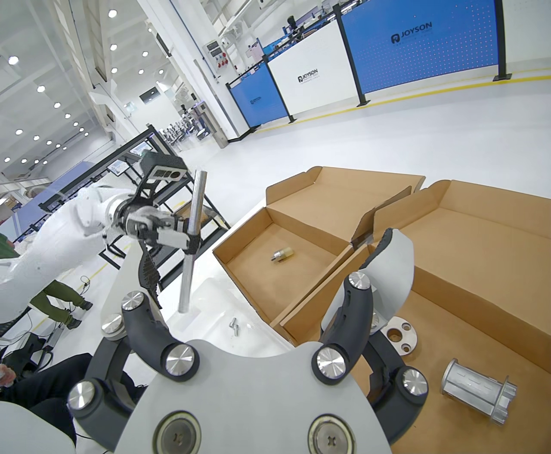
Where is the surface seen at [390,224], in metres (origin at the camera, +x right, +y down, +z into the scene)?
(0.243, 0.026, 0.393)

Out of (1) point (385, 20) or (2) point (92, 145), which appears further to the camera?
(2) point (92, 145)

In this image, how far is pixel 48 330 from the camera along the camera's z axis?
2.348 m

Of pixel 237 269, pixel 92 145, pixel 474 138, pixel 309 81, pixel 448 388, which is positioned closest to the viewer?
pixel 448 388

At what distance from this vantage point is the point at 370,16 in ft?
7.213

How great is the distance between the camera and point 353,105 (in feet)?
9.818

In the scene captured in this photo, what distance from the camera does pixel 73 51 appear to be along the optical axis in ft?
9.838

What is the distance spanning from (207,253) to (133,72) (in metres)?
5.608

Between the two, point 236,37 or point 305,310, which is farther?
point 236,37

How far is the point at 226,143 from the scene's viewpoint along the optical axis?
4605mm

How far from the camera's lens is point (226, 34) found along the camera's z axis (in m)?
4.215

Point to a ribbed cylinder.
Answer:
(478, 391)

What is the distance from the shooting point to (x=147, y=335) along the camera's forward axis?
6.2 cm

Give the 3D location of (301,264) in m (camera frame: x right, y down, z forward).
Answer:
(0.086, 0.125, 0.488)

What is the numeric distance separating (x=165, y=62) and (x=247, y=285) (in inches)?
232.94

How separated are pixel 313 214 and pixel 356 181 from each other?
16.9cm

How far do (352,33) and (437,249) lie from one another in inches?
124.65

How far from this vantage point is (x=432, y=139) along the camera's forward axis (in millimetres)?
1566
